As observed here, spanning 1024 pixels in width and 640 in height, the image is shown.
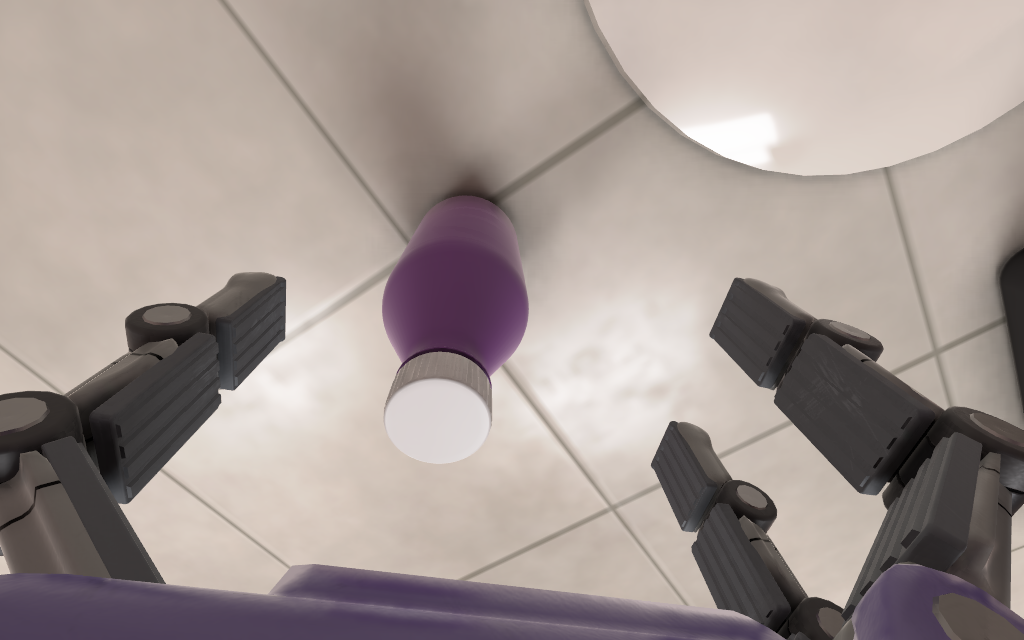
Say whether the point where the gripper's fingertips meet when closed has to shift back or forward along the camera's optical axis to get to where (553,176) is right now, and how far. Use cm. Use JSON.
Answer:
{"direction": "forward", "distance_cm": 16.2}

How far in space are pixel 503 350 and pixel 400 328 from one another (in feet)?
0.14

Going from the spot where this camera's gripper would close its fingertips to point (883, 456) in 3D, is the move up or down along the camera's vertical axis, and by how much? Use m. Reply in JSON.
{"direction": "down", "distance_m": 0.017}

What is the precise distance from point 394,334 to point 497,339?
4.3 centimetres

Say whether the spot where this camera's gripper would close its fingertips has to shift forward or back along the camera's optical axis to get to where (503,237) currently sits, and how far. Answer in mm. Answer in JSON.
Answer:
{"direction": "forward", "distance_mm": 100}

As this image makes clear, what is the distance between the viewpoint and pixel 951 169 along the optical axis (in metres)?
0.32

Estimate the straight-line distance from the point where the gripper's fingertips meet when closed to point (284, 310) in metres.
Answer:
0.06

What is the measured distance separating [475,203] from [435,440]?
17.7cm

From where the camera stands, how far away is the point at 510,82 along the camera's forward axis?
28.4cm

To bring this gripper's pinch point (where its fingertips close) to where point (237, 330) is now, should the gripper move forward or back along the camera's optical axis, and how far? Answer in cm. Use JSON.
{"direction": "back", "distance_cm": 3.7}

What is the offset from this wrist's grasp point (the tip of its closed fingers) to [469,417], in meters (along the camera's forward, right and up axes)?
(-0.002, -0.009, -0.022)

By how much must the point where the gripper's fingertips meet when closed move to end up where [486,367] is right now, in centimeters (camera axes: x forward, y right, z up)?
(3.0, -0.5, -1.0)

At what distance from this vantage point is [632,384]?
38.2 cm

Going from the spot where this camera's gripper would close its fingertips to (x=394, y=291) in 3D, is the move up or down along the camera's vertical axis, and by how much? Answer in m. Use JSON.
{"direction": "up", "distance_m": 0.020}

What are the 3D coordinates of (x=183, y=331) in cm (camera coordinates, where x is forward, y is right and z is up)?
(9.9, -7.0, -0.2)

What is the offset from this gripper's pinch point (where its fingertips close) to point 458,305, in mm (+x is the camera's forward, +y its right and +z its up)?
(33, -16, 14)

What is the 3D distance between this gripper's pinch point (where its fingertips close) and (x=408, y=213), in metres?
0.20

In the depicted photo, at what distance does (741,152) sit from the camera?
0.29 m

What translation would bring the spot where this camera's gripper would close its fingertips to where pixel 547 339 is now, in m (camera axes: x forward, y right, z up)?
(0.214, 0.032, -0.007)

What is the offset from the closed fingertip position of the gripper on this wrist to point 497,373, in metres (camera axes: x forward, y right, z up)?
(0.225, -0.007, -0.035)
